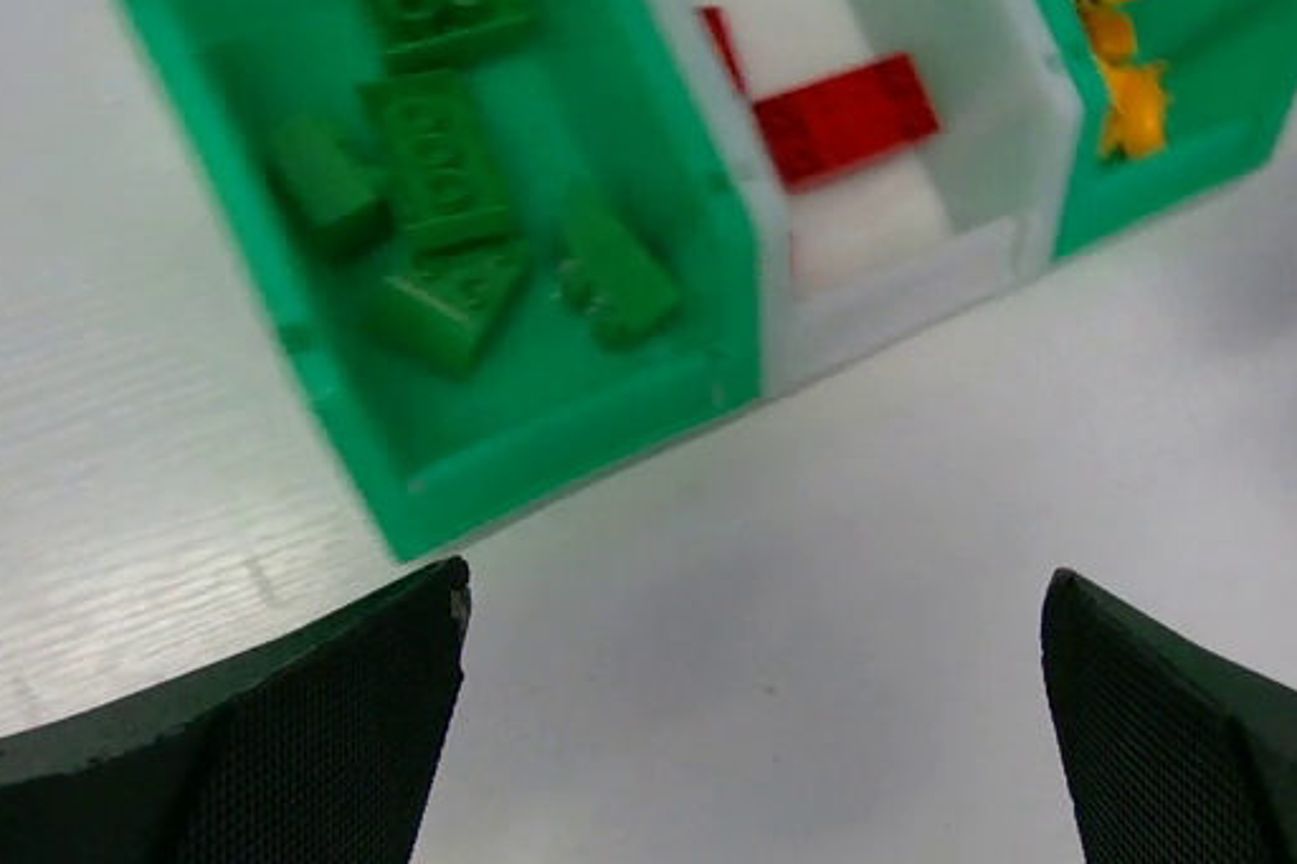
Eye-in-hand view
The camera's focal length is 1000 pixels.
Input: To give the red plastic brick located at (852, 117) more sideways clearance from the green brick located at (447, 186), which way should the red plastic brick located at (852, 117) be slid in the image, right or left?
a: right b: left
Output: a
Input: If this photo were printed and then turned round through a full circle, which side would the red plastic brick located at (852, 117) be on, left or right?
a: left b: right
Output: b
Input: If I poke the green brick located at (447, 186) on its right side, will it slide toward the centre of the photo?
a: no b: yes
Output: a
